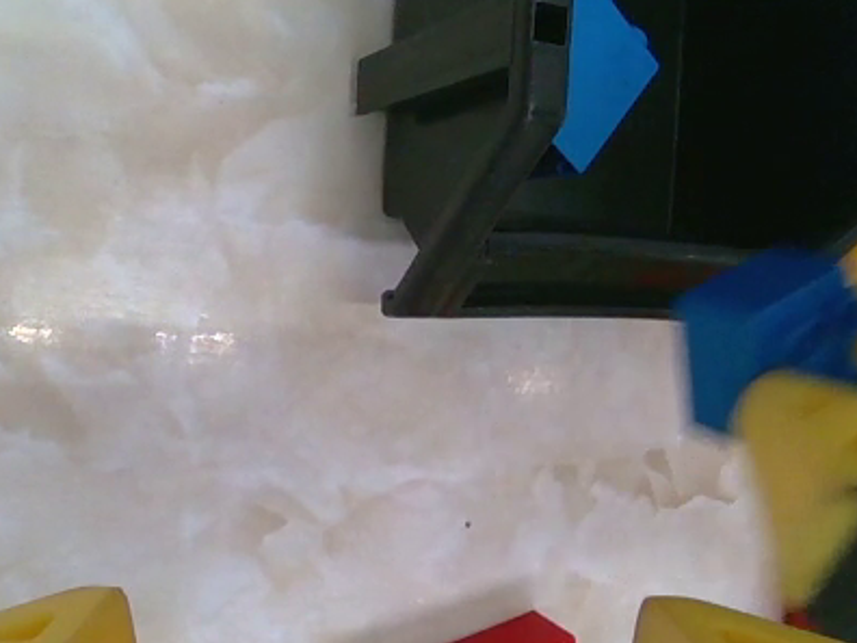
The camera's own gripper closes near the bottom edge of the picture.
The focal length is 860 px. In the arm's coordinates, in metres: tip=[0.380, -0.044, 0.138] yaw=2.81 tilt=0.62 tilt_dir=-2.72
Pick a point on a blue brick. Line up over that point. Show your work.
Blue brick: pixel (778, 312)
Spot straight below the gripper: (141, 446)
Gap right in the picture ≈ 0.095 m
Gap up in the picture ≈ 0.035 m
Picture right, in the arm's axes = (cos(yaw), sin(yaw)) = (cos(2.81), sin(2.81)) = (-0.946, 0.326)
Picture up, in the arm's axes = (-sin(yaw), cos(yaw)) = (-0.326, -0.946)
Move = gap right × picture right + gap up × picture up = 0.095 × (-0.946, 0.326) + 0.035 × (-0.326, -0.946) = (-0.101, -0.002) m
Goal = tip + move = (0.380, -0.044) + (-0.101, -0.002) = (0.279, -0.046) m
Distance to move = √((-0.101)² + (-0.002)²) = 0.101 m
Lined up already (within 0.02 m)? 0.101 ≥ 0.02, so no
